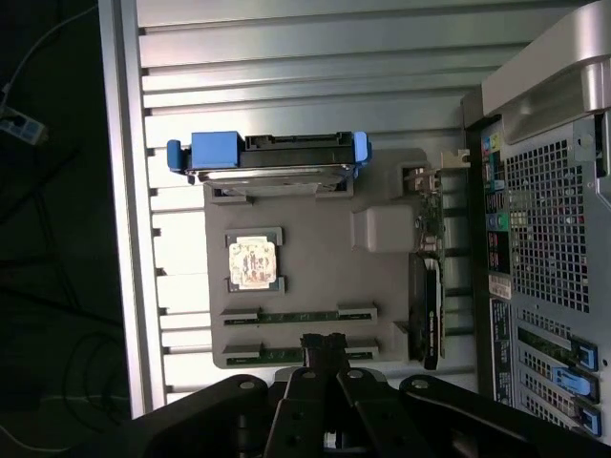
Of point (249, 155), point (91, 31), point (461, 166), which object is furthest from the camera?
point (91, 31)

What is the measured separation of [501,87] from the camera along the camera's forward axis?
0.282 m

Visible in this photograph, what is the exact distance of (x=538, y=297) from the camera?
279 millimetres

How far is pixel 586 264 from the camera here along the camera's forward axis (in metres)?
0.228

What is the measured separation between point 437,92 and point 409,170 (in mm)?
103

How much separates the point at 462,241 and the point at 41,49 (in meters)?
1.403

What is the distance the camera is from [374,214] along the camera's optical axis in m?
0.227

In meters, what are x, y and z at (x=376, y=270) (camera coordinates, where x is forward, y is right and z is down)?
(0.363, 0.069, 0.035)

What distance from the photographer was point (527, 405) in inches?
13.33

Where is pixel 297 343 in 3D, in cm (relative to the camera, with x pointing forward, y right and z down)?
(36.6, -0.7, 10.7)

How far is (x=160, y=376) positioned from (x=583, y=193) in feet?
1.272

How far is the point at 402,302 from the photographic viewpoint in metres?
0.363

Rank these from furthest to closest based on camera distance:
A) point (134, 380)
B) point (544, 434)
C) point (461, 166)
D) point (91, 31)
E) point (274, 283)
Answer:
point (91, 31), point (134, 380), point (274, 283), point (461, 166), point (544, 434)

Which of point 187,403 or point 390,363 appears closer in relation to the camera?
point 187,403

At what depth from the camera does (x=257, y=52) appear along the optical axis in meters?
0.368

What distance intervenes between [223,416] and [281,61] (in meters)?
0.350

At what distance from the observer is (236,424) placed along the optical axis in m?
0.096

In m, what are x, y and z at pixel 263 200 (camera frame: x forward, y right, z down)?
(0.361, -0.040, -0.032)

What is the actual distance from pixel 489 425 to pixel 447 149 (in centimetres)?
32.9

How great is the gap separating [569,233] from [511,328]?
0.148m

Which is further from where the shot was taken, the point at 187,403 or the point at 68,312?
the point at 68,312

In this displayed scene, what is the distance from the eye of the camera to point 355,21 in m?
0.366

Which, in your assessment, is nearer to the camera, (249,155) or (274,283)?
(249,155)
